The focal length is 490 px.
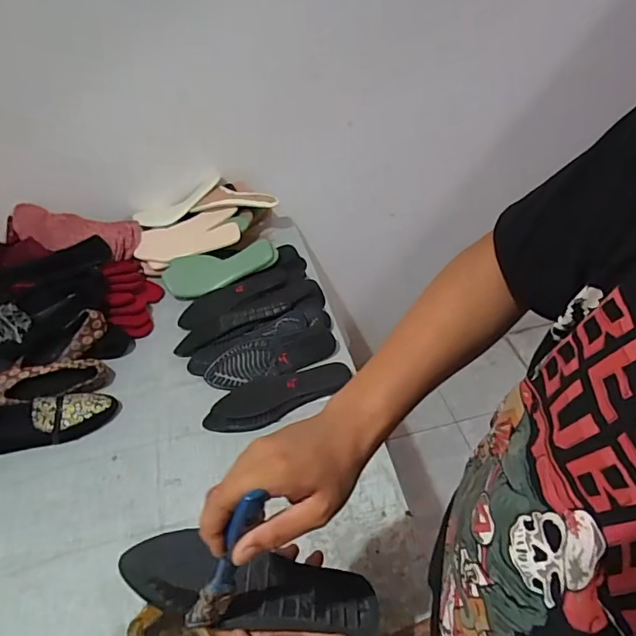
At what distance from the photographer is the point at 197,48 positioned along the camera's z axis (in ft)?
2.554

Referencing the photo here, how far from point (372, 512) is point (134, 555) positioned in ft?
1.275

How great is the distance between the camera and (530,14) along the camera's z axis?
1.194 meters

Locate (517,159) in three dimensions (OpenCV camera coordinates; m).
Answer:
(0.644, -0.511, 1.591)

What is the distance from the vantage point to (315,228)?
145.7 cm

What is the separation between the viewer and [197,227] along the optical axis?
1.147 meters

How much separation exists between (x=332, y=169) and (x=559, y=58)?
0.685m

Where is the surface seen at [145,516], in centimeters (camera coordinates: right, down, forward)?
(-26.5, 30.5, 75.7)

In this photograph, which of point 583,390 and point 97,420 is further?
point 97,420

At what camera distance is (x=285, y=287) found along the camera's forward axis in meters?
1.034

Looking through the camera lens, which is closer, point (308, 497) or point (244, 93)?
point (308, 497)

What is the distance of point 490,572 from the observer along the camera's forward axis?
1.106ft

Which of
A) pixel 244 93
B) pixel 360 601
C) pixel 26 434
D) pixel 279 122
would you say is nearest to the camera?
pixel 360 601

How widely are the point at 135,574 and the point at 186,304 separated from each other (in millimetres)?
691

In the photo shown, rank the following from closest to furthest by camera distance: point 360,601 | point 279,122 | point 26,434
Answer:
point 360,601
point 26,434
point 279,122

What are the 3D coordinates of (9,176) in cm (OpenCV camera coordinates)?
(-69.2, -31.7, 110.5)

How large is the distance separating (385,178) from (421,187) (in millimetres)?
153

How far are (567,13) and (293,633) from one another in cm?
145.7

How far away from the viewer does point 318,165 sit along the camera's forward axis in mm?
1289

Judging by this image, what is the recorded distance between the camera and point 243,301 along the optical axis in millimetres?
1029

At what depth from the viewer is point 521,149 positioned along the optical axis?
5.126ft

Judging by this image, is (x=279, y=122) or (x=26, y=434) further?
(x=279, y=122)

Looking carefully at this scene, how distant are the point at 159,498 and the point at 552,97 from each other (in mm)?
1475
